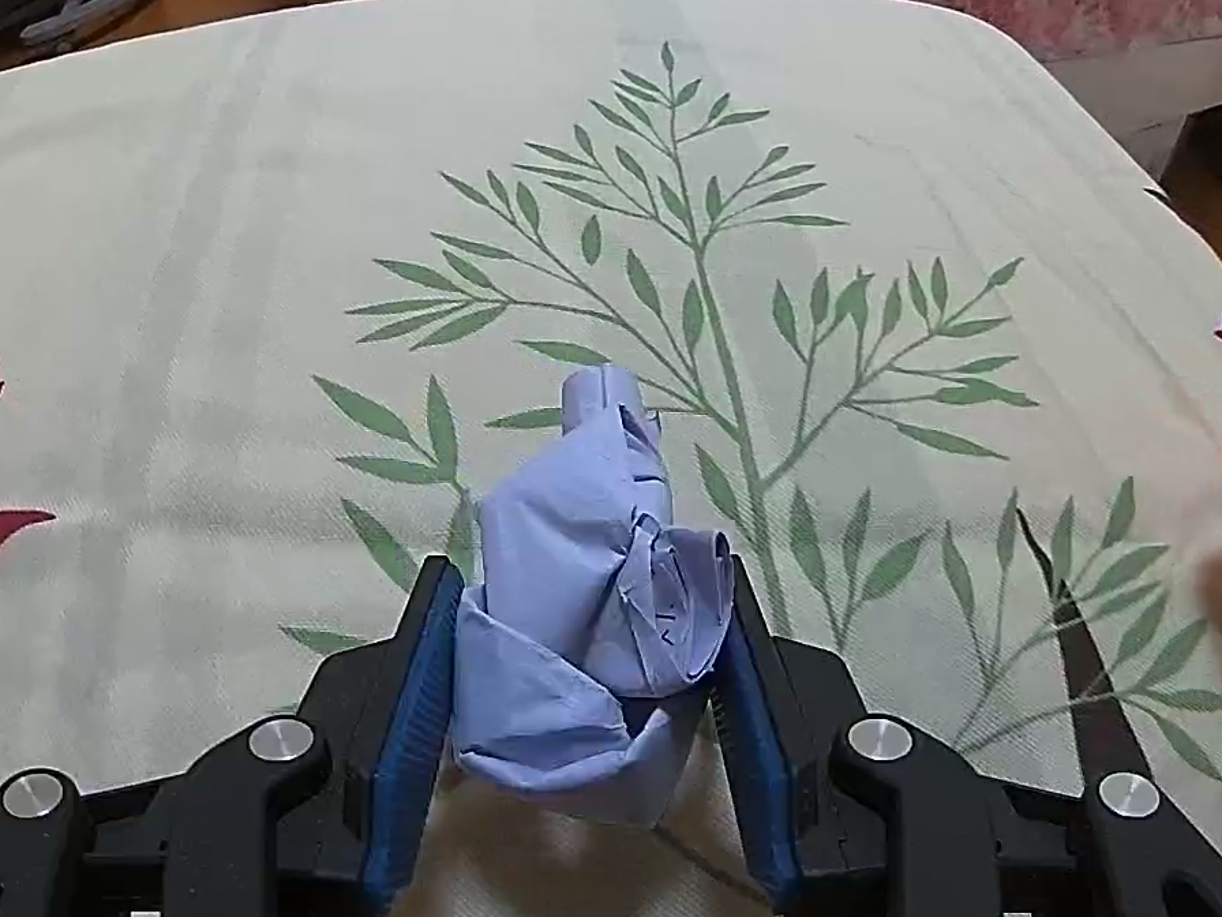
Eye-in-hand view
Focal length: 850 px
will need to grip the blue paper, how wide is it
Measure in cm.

3.2 centimeters

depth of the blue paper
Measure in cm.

10.2 centimeters

